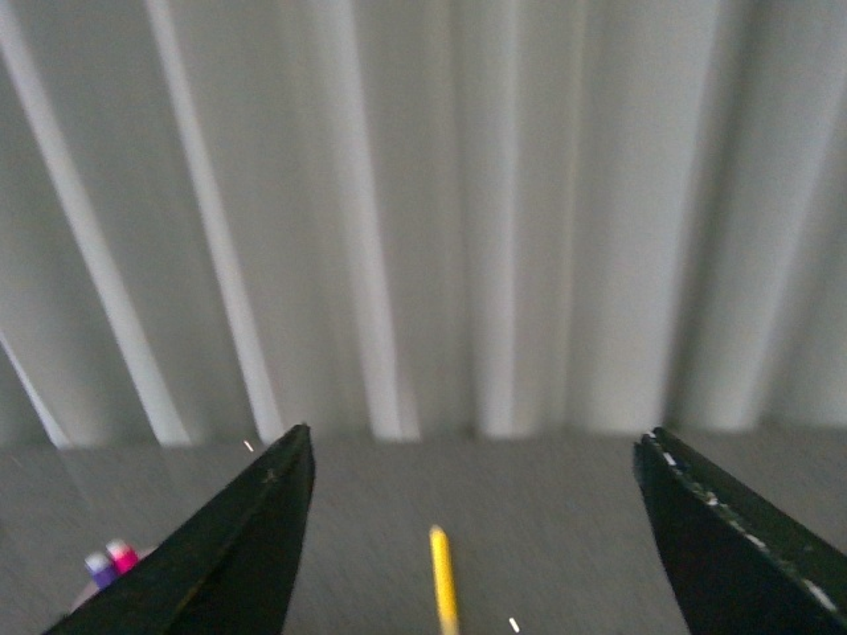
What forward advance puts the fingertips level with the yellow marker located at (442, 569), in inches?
9.3 inches
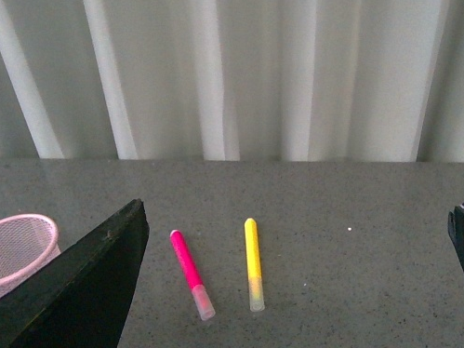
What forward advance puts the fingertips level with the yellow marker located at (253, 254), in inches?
9.1 inches
